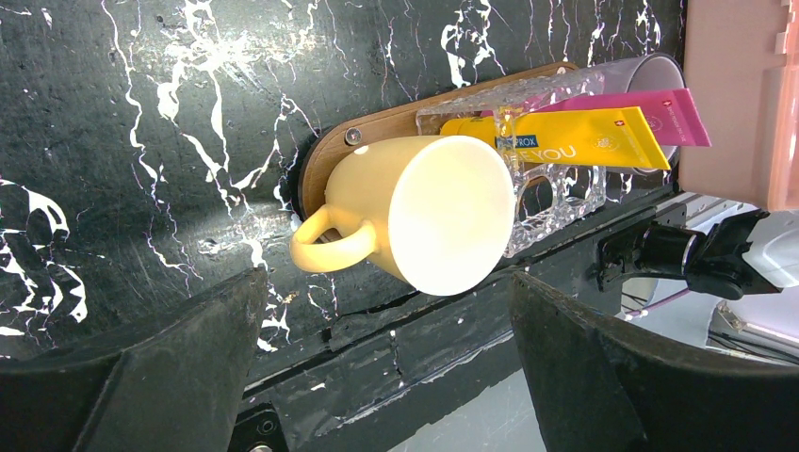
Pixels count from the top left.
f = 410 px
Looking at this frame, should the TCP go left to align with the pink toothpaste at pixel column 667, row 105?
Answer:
No
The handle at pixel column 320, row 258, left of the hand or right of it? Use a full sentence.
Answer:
To center on the handle at pixel column 320, row 258, the arm must translate left.
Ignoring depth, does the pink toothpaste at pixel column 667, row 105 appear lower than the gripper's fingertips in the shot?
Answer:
No.
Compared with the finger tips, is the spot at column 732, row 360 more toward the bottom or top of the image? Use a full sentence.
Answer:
The spot at column 732, row 360 is closer to the bottom edge than the finger tips.
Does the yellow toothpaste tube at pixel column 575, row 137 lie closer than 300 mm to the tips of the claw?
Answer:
Yes
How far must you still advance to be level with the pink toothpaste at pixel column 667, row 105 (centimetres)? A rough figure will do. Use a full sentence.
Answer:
Counting only the direction the gripper points, the pink toothpaste at pixel column 667, row 105 is ahead of the jaw tips by 10 cm.
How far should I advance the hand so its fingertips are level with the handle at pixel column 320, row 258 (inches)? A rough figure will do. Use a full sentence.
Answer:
Along the gripper's pointing direction, the handle at pixel column 320, row 258 lies ahead of the fingertips by 1 in.
